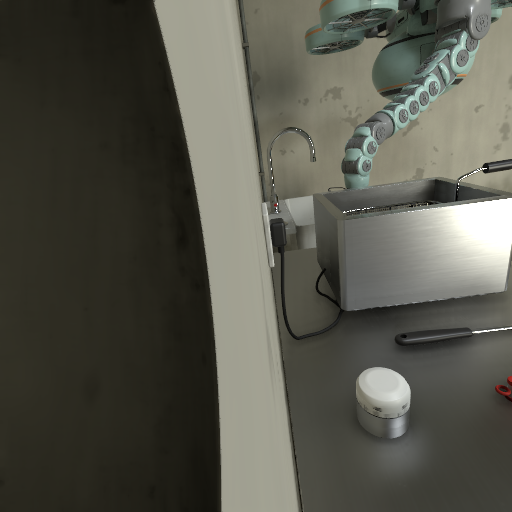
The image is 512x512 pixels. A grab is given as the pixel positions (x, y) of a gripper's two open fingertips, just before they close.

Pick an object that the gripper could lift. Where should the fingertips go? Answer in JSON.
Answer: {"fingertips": [[347, 396], [420, 408]]}

